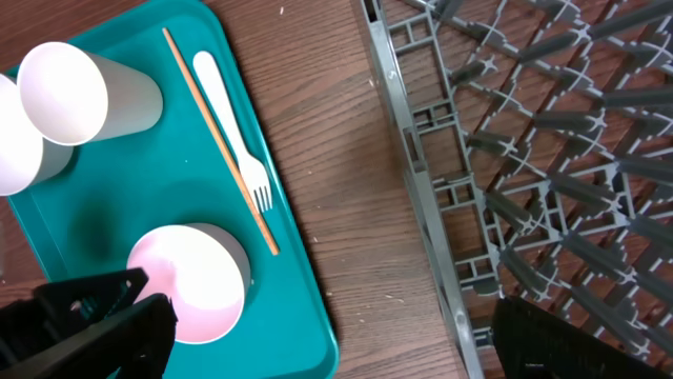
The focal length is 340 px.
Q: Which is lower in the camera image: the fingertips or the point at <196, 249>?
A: The fingertips
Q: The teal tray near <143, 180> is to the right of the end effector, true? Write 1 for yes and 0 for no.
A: 0
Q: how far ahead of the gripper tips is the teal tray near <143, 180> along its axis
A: 25cm
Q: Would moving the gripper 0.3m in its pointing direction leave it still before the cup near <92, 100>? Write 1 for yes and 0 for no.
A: 0
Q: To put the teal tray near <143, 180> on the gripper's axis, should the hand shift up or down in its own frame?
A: Down
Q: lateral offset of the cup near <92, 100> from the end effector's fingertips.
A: Left by 19cm
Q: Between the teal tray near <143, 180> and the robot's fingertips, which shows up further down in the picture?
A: The robot's fingertips
